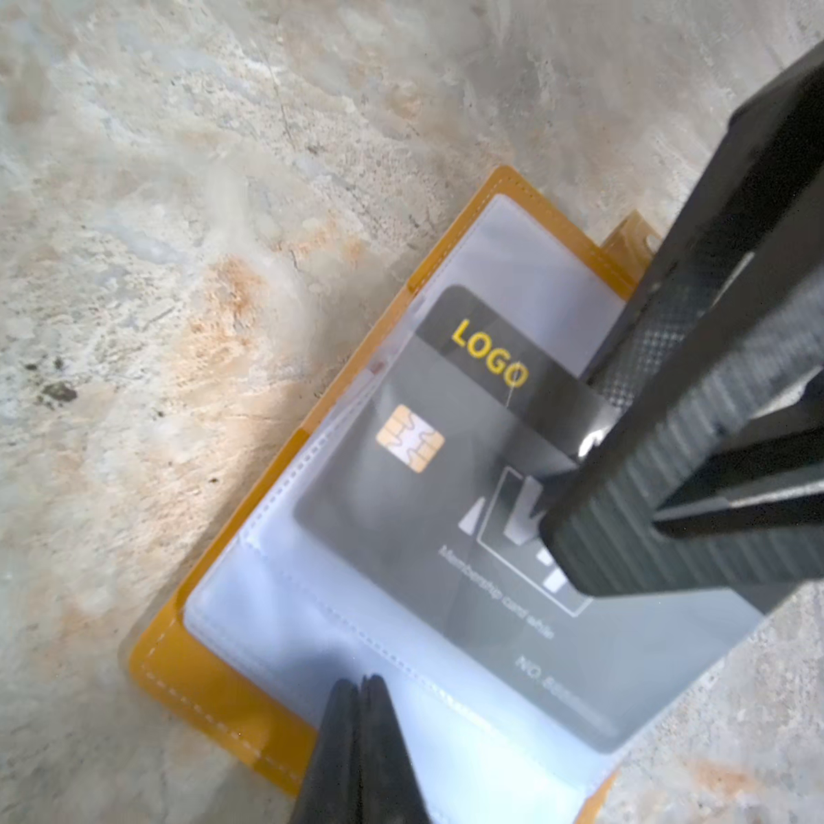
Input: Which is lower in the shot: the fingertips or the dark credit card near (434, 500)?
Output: the fingertips
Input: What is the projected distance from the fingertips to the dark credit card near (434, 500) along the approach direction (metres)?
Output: 0.015
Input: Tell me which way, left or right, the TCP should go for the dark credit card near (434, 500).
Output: right
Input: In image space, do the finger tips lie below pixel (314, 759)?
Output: no
